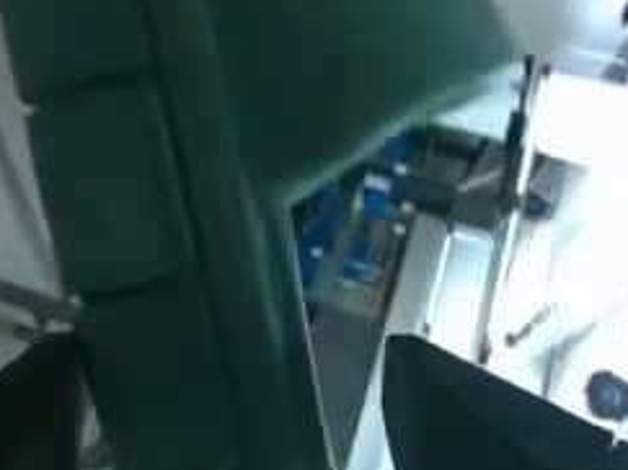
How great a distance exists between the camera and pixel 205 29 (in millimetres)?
100

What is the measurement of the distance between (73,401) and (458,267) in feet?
16.719

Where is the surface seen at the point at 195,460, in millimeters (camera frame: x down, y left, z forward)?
(27, 14, 99)

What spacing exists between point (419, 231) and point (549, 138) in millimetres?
889

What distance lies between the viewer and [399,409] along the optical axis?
10.3 cm

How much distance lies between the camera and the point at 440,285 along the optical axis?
5091mm

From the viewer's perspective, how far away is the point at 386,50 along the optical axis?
0.102m

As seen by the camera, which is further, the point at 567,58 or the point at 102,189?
the point at 567,58

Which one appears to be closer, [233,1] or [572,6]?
[233,1]

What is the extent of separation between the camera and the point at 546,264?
200.83 inches

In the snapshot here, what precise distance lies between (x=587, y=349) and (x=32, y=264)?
306.3 cm

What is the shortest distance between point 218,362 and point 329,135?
0.030 meters

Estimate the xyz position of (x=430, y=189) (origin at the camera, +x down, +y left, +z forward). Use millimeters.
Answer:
(-270, -663, 5154)

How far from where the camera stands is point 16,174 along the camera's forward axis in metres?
3.026

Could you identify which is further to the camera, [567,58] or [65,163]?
[567,58]

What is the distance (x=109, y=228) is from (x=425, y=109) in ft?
0.132

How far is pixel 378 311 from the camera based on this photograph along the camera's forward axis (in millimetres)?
5219

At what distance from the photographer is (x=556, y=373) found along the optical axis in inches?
196.22

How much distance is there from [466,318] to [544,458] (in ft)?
16.774

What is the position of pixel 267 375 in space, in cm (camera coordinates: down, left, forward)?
(1.6, 0.6, 9.9)

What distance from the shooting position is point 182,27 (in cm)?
9.9
